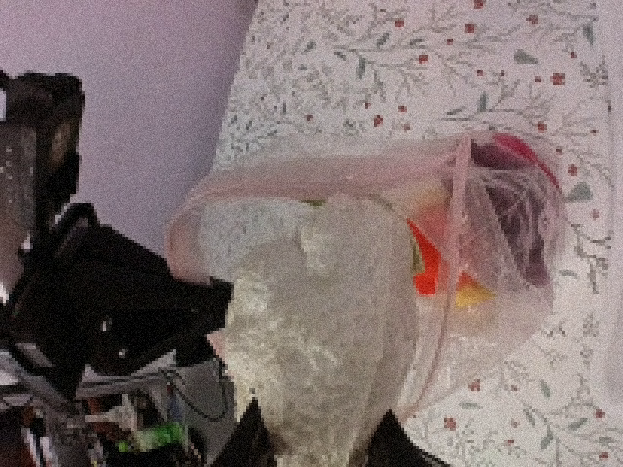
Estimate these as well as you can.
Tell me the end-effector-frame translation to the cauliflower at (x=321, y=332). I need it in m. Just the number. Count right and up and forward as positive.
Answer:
[0.001, 0.033, -0.003]
